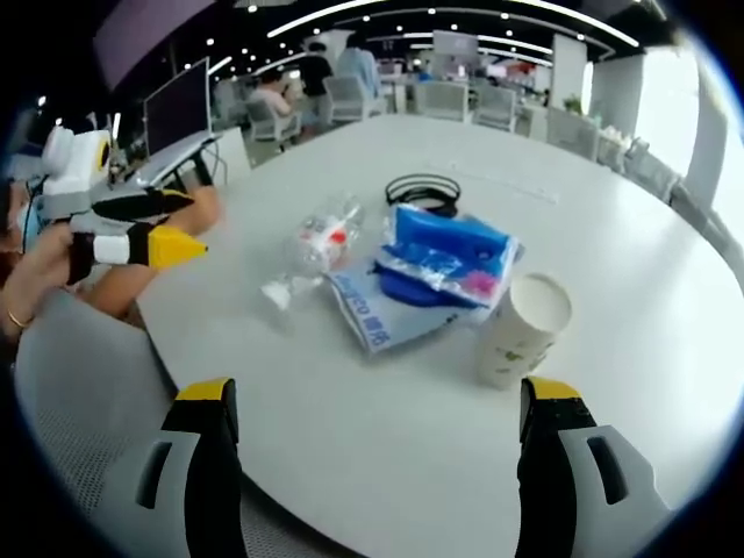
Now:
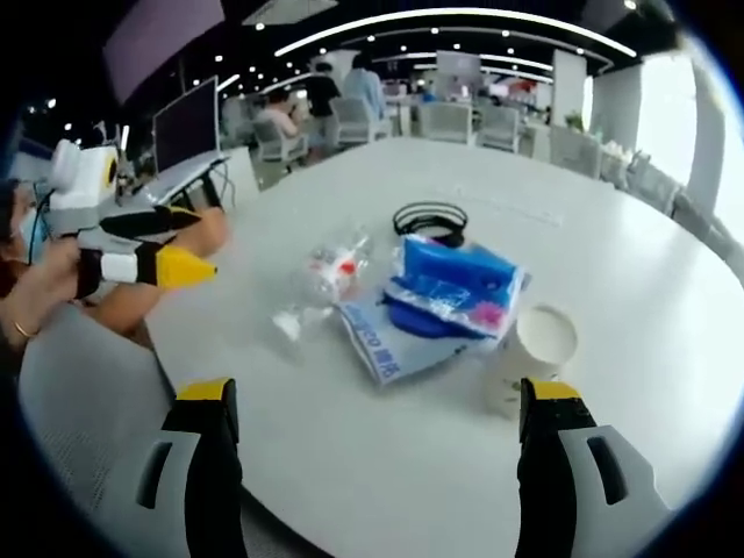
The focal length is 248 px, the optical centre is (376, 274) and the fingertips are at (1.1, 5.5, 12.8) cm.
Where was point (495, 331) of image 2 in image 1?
[488, 300]
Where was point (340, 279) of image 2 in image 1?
[331, 249]
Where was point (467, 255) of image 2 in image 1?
[460, 224]
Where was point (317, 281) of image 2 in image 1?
[307, 251]
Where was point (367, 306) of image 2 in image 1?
[358, 275]
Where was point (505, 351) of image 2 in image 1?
[498, 320]
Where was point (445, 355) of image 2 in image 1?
[437, 323]
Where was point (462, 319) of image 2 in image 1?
[453, 287]
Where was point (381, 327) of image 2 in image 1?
[372, 295]
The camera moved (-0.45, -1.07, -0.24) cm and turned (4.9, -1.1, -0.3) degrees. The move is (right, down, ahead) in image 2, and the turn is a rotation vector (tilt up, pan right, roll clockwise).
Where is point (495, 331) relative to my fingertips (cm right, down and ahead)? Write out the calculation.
In image 1: (488, 300)
Lens distortion: small
Corrected for the turn = (488, 300) rotated by (-4.9, 1.1, 0.3) degrees = (495, 323)
Parallax in y = 323 - 331 = -8 px, too small to triangulate
Depth: about 20.6 cm
Right of the camera: about 11.0 cm
Down from the camera: about 5.3 cm
Offset = (right, down, depth) - fingertips = (11.0, 5.3, 20.6) - (1.1, 5.5, 12.8) = (9.9, -0.2, 7.8) cm
Between the fingers? no
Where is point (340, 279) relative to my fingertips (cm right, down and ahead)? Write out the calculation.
In image 1: (331, 249)
Lens distortion: small
Corrected for the turn = (331, 249) rotated by (-4.9, 1.1, 0.3) degrees = (336, 270)
Parallax in y = 270 - 279 = -9 px, too small to triangulate
Depth: about 26.3 cm
Right of the camera = (x - centre x) * depth / focal length = (340 - 376) * 26.3 / 248 = -3.8 cm
Down from the camera = (y - centre y) * depth / focal length = (279 - 274) * 26.3 / 248 = 0.5 cm
Offset = (right, down, depth) - fingertips = (-3.8, 0.5, 26.3) - (1.1, 5.5, 12.8) = (-4.9, -5.0, 13.5) cm
Between the fingers? no
